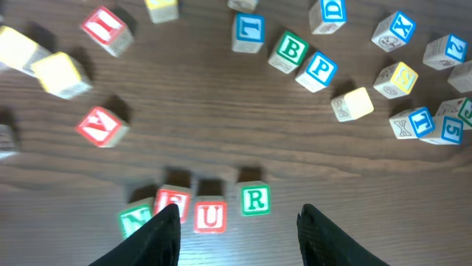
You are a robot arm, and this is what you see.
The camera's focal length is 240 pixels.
In the wrist cam, what up/down offset separates the end effector's pointing axis from the pale-yellow-topped wooden cube located at (x=60, y=72)? Reply in plain English. -> In the tool frame, the pale-yellow-topped wooden cube located at (x=60, y=72)'s up/down displacement from the approach line is 26 millimetres up.
how much further does the gripper need to advance to be level with the pale yellow cube located at (x=351, y=106)
Reply in plain English. -> The approach depth from the fingertips to the pale yellow cube located at (x=351, y=106) is about 185 millimetres.
Quick check: fingertips to the pale-yellow-topped wooden cube located at (x=60, y=72), along the approach axis, how far? Reply in plain English. -> Projected onto the approach axis, the distance from the fingertips to the pale-yellow-topped wooden cube located at (x=60, y=72) comes to 150 millimetres.
Exercise: find the lateral displacement from the fingertips to the pale yellow cube located at (x=351, y=106). Reply in plain English. -> The side offset from the fingertips to the pale yellow cube located at (x=351, y=106) works out to 128 millimetres right.
If I wanted my jaws lined up with the pale-yellow-topped wooden cube located at (x=60, y=72), how far would I slide sideways? Reply in plain English. -> Measured sideways from the fingers, the position of the pale-yellow-topped wooden cube located at (x=60, y=72) is 164 millimetres left.
